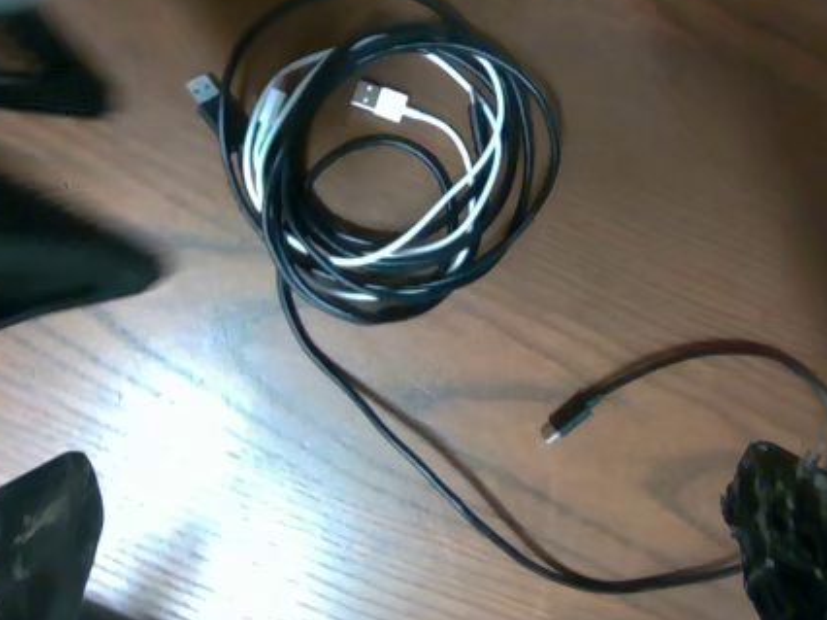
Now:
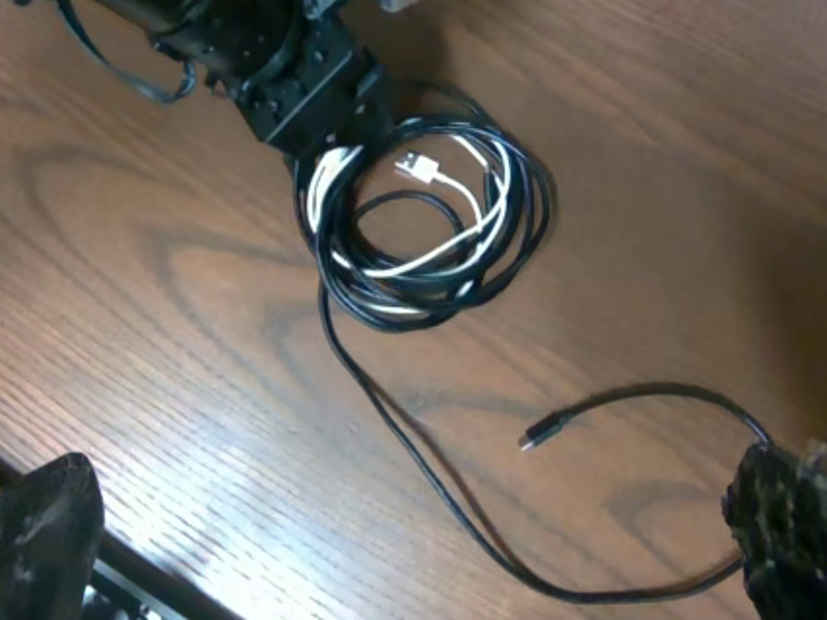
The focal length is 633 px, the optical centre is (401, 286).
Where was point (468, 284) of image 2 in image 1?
[463, 254]
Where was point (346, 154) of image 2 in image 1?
[285, 100]
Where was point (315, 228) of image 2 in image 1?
[259, 205]
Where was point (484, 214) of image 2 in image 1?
[474, 159]
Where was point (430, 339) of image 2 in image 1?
[422, 323]
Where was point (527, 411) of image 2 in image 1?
[547, 393]
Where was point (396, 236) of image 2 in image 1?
[366, 198]
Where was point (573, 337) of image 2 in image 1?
[595, 299]
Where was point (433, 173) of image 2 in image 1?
[403, 109]
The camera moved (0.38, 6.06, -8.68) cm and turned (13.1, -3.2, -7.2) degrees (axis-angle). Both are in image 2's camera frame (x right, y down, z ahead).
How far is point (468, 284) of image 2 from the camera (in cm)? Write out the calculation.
Same point in image 1: (463, 254)
Lens distortion: small
With the camera's turn undone = (463, 254) rotated by (-13.1, 3.2, 7.2) degrees = (495, 410)
Disparity in y = 410 − 284 = 126 px
Pixels from centre = 410 − 286 = 124 px
Depth = (focal length × move down − pixels from centre × move ahead) / disparity = (633 × 6.06 − 124 × (-8.68)) / 126 = (3835.98 − (-1076.32)) / 126 = 4912.3 / 126 = 39.0 cm
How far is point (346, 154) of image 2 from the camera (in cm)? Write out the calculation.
Same point in image 1: (285, 100)
Lens distortion: small
With the camera's turn undone = (285, 100) rotated by (-13.1, 3.2, 7.2) degrees = (339, 240)
Disparity in y = 240 − 154 = 86 px
Pixels from centre = 240 − 286 = -46 px
Depth = (focal length × move down − pixels from centre × move ahead) / disparity = (633 × 6.06 − (-46) × (-8.68)) / 86 = (3835.98 − 399.28) / 86 = 3436.7 / 86 = 40.0 cm
